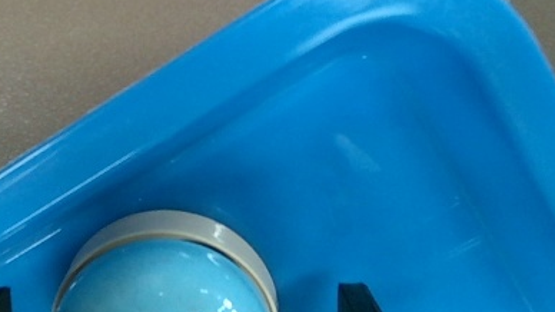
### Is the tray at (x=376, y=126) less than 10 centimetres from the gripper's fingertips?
yep

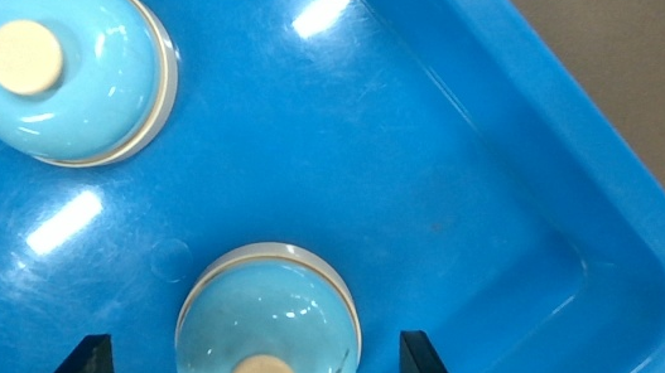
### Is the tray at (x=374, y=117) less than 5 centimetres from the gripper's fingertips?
nope

